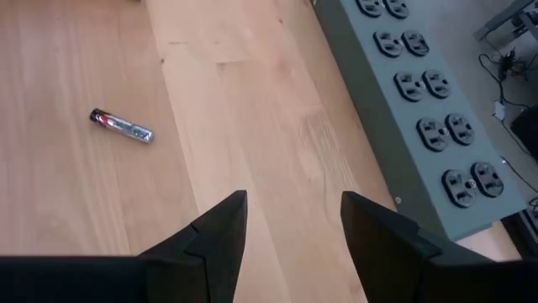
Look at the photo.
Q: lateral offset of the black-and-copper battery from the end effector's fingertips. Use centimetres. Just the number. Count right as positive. -12.4
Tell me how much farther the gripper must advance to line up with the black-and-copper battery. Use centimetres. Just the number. 9.0
